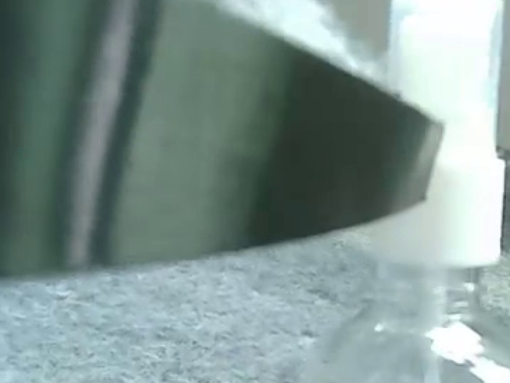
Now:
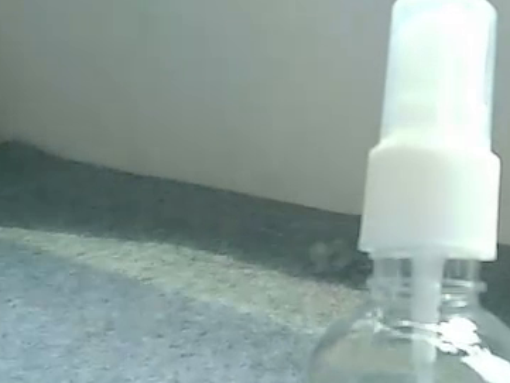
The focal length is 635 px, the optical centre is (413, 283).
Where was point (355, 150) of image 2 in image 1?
[352, 15]
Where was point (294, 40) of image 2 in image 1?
out of view
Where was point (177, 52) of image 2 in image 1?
out of view
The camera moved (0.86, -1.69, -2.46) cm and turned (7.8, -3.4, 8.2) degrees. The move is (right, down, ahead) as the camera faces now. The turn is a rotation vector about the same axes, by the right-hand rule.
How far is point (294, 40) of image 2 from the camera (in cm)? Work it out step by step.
In image 1: out of view, so can't triangulate
Depth by eye ~ 51.1 cm
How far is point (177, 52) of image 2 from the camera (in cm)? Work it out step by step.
In image 1: out of view, so can't triangulate
Depth by eye ~ 56.5 cm
